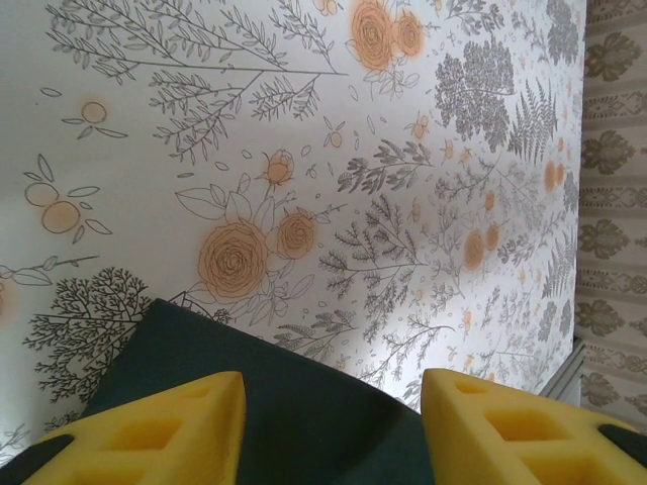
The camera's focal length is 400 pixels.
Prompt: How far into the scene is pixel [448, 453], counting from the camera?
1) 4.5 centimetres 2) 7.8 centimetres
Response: 2

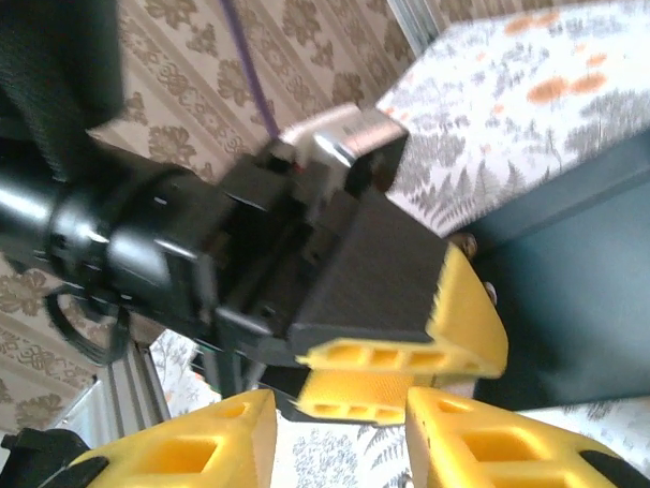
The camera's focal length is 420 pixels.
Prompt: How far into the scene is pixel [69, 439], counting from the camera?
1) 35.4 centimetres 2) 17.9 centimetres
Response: 1

